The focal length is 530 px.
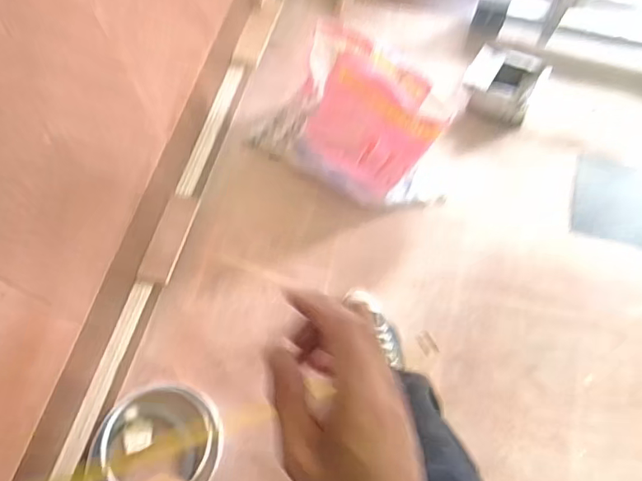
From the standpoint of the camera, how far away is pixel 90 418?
930mm

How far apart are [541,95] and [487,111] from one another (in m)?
0.127

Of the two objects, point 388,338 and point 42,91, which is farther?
point 388,338

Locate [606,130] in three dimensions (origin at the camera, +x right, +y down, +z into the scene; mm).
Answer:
(666, -256, 1199)

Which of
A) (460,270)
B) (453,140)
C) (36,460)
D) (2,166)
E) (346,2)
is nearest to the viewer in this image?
(2,166)

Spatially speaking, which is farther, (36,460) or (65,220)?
(36,460)

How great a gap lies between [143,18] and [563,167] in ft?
2.815

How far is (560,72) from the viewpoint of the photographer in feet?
3.956

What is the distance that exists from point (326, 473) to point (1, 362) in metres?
0.568

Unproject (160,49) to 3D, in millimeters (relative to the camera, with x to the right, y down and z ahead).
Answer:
(-268, -321, 908)

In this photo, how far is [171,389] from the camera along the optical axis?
0.942 meters

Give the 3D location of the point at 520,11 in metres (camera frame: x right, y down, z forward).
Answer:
(0.515, -0.590, 1.341)

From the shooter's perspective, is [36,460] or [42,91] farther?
[36,460]

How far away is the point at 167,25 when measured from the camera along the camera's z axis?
908 millimetres

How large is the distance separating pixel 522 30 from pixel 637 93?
31.9cm

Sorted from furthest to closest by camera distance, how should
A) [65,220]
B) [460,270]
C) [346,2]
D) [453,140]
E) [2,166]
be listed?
[346,2]
[453,140]
[460,270]
[65,220]
[2,166]

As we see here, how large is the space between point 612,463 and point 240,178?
88.6 centimetres

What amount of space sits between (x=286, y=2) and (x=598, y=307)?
100.3 cm

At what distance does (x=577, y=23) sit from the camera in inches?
50.42

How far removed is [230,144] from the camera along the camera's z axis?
1175 mm

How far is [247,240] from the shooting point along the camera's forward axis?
1.080m

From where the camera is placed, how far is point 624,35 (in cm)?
119.6

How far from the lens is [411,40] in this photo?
129.1 cm
